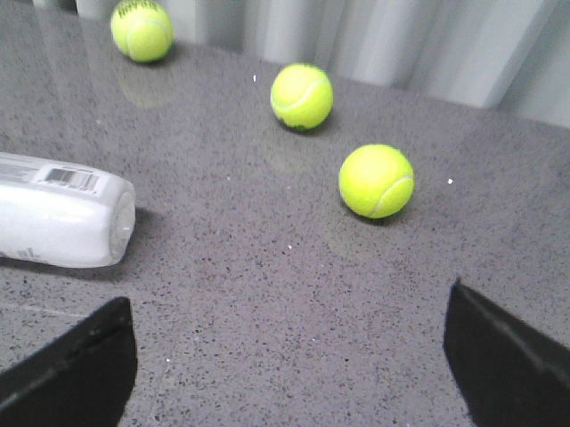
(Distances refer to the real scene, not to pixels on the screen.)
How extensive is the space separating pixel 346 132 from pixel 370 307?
230 millimetres

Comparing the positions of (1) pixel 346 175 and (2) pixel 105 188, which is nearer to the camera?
(2) pixel 105 188

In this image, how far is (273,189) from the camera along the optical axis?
422 millimetres

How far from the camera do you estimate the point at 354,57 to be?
0.589m

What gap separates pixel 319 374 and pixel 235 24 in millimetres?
467

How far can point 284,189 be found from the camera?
42.4 cm

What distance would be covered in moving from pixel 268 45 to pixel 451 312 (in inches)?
21.41

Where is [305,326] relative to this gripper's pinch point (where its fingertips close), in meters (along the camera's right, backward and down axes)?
(0.014, -0.209, 0.059)

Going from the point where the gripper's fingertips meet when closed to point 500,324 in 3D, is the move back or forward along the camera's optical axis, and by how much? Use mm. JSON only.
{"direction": "back", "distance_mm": 31}

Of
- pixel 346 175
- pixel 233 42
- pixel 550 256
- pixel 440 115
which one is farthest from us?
pixel 233 42

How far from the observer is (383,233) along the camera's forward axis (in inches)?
15.83

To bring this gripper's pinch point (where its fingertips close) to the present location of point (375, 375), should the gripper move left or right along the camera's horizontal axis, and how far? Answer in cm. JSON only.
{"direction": "right", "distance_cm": 6.2}

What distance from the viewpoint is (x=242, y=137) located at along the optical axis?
0.469 m

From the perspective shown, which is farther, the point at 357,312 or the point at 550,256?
the point at 550,256

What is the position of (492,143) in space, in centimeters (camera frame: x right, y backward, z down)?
(25.6, -53.6, -7.2)

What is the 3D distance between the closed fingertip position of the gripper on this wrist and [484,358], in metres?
0.048

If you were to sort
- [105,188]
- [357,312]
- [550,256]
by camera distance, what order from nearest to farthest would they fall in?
[105,188], [357,312], [550,256]

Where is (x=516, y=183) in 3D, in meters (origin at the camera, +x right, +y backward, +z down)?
(0.257, -0.487, -0.022)

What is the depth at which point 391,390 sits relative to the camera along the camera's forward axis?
0.991ft

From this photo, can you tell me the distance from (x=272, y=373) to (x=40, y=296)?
171 millimetres

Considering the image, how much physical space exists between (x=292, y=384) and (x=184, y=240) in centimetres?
14.3

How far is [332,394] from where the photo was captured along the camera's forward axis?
294mm

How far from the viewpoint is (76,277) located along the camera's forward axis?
1.063ft

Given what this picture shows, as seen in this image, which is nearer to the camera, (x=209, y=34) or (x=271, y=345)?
(x=271, y=345)

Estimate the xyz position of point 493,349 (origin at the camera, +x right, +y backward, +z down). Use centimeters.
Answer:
(4.0, -8.4, 2.8)

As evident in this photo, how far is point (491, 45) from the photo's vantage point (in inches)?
21.51

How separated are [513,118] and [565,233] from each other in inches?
7.98
